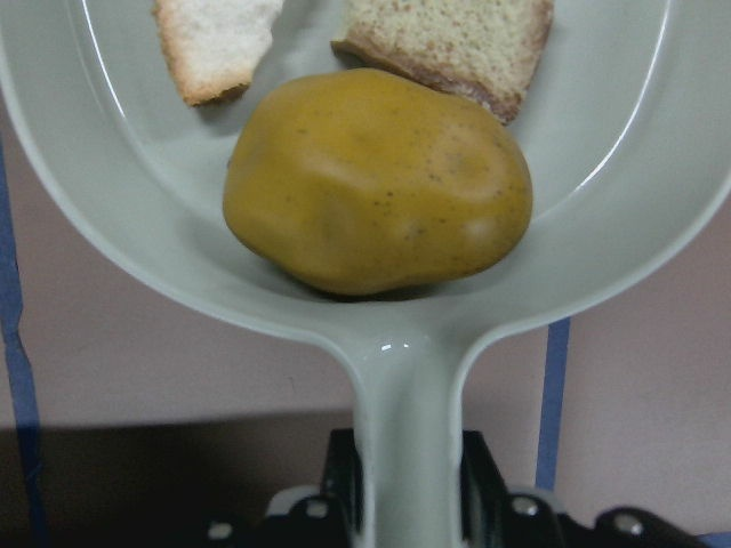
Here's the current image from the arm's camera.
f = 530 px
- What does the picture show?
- A dark gripper holds the handle of a pale, rounded dish containing a yellow-brown potato-like object and two bread-like pieces, above a surface marked with blue lines.
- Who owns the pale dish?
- Can't tell from the photo.
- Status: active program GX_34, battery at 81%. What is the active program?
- GX_34
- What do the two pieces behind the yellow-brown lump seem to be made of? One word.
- Bread
- Give me the depth of the point seen at (640, 172).
- The camera is 7 in from the point seen at (640, 172).
